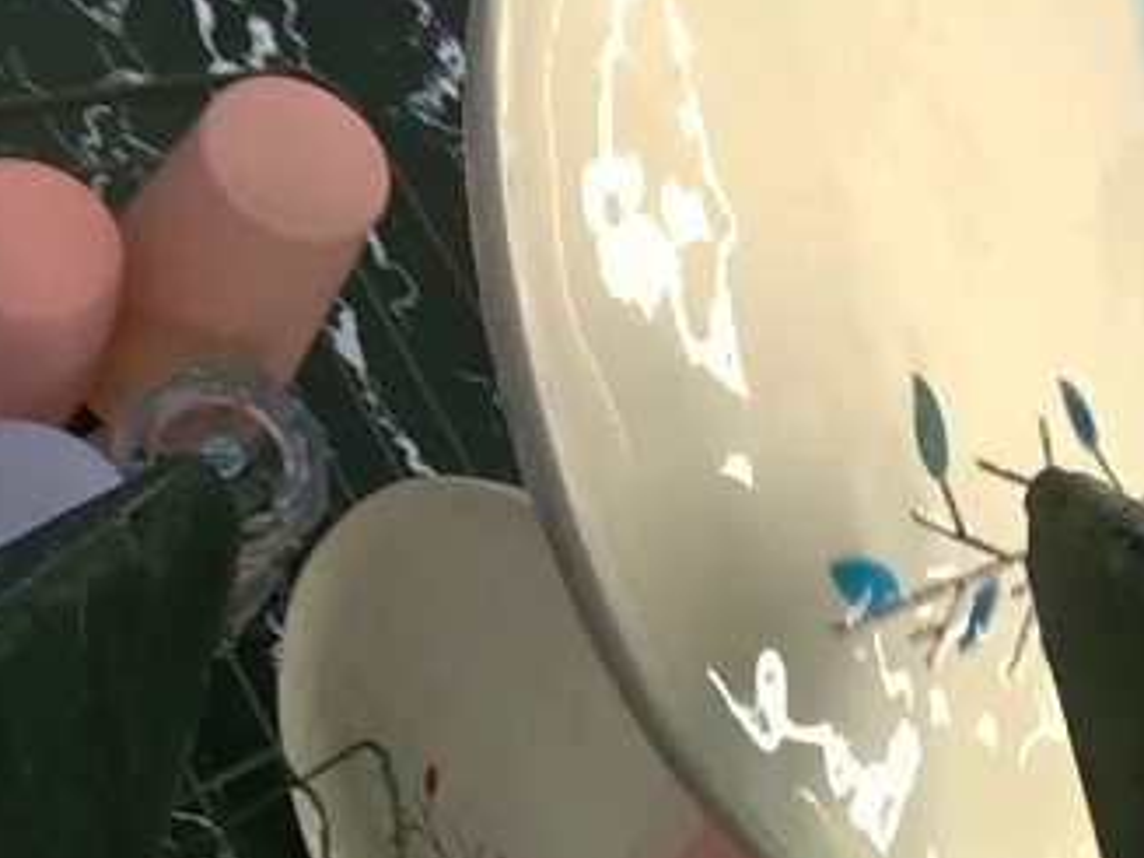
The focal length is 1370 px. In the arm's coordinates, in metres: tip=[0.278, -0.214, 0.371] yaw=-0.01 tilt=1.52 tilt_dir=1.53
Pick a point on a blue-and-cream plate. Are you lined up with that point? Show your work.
Blue-and-cream plate: pixel (876, 201)
Where the gripper would land if it went straight down: (635, 487)
Gap right in the image ≈ 0.025 m
Gap up in the image ≈ 0.041 m
Image right, in the arm's axes = (cos(yaw), sin(yaw)) = (cos(-0.01), sin(-0.01)) = (1.000, -0.010)
Image up, in the arm's axes = (-sin(yaw), cos(yaw)) = (0.010, 1.000)
Move = gap right × image right + gap up × image up = 0.025 × (1.000, -0.010) + 0.041 × (0.010, 1.000) = (0.025, 0.041) m
Target = tip + move = (0.278, -0.214) + (0.025, 0.041) = (0.303, -0.173) m
Distance to move = √(0.025² + 0.041²) = 0.048 m
Lined up (within 0.02 m)? 0.048 ≥ 0.02, so no
